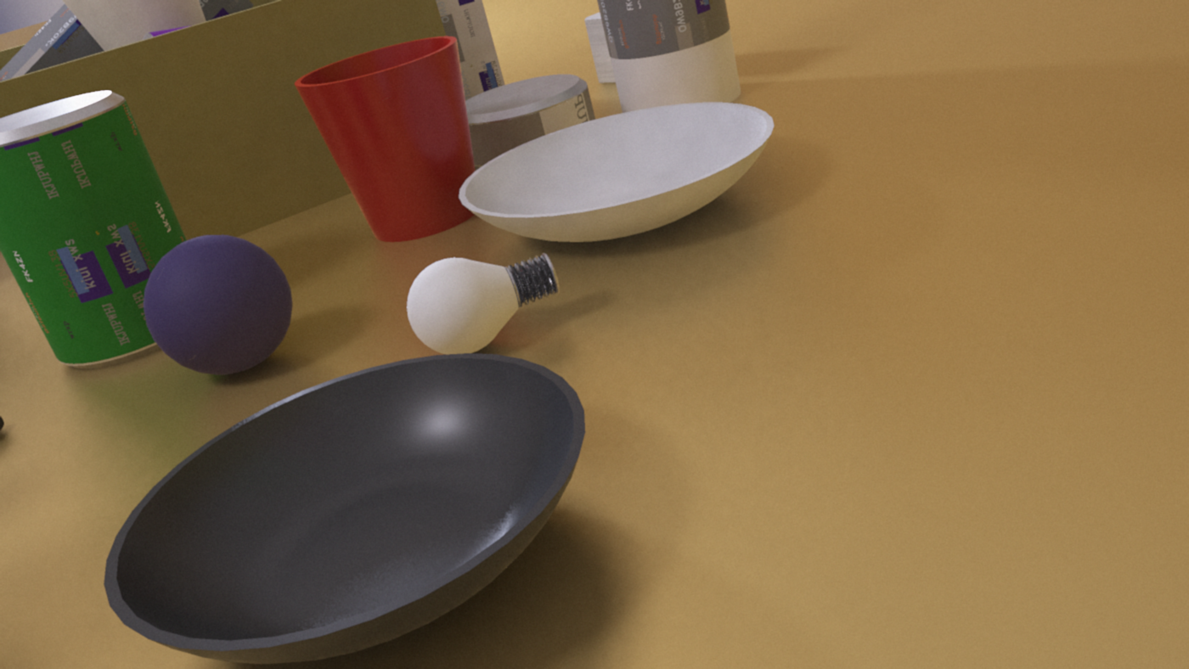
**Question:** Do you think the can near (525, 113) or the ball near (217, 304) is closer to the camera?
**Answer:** the ball

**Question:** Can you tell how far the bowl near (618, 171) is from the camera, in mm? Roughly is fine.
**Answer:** around 527 millimeters

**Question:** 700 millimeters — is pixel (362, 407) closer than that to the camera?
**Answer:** yes

